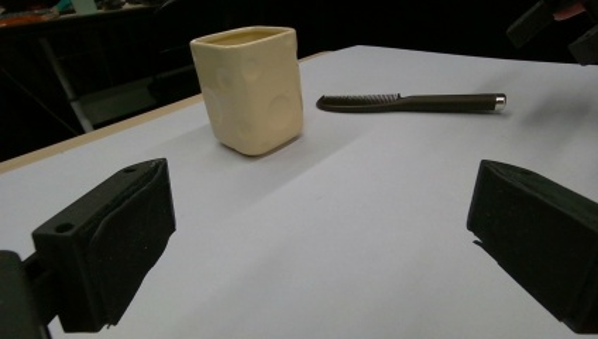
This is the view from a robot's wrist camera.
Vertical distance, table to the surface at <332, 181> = 0 mm
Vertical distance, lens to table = 158 mm
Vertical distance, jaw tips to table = 96 mm
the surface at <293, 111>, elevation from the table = 39 mm
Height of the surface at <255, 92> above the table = 71 mm
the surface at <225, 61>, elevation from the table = 100 mm
